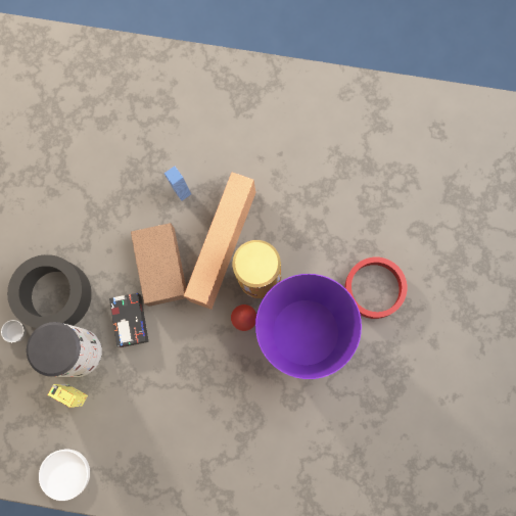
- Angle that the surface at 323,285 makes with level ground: 81°
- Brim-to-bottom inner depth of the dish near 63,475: 0.9 centimetres
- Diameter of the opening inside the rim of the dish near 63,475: 6.9 centimetres
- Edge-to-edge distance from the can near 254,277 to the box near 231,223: 2.0 centimetres
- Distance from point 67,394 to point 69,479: 13.6 centimetres
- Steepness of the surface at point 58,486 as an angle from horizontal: 0°
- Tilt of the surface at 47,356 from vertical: 90°
